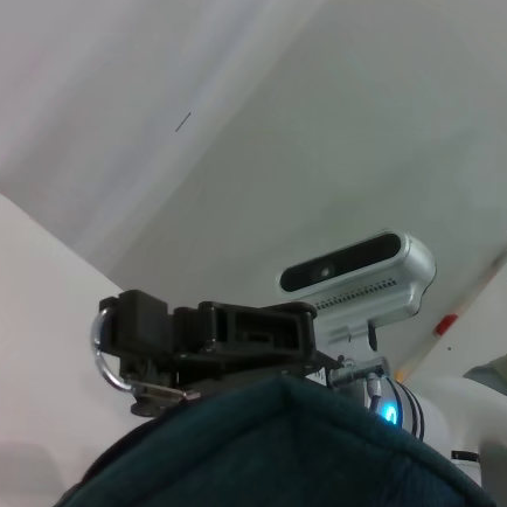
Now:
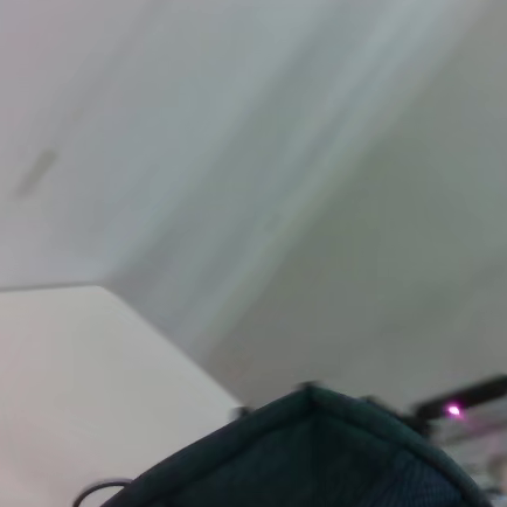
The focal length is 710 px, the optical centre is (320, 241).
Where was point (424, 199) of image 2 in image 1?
[340, 97]
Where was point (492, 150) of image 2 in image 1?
[409, 45]
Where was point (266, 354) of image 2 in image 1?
[180, 257]
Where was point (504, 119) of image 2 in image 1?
[421, 13]
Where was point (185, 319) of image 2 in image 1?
[88, 221]
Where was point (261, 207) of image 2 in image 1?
[164, 102]
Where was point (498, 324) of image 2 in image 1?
[411, 223]
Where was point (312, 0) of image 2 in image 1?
out of view
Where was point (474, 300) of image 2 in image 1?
[389, 200]
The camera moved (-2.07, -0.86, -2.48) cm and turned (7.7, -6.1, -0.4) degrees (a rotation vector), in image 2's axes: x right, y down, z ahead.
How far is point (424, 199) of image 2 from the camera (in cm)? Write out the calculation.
In image 1: (340, 97)
Lens distortion: small
Corrected for the turn = (340, 97) rotated by (-7.7, 6.1, 0.4) degrees = (416, 194)
Shift in x = 416 - 424 = -8 px, too small to triangulate
Estimated depth: about 151.3 cm
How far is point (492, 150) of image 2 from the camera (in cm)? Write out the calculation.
In image 1: (409, 45)
Lens distortion: small
Corrected for the turn = (409, 45) rotated by (-7.7, 6.1, 0.4) degrees = (485, 143)
Shift in x = 485 - 492 = -7 px, too small to triangulate
Estimated depth: about 149.8 cm
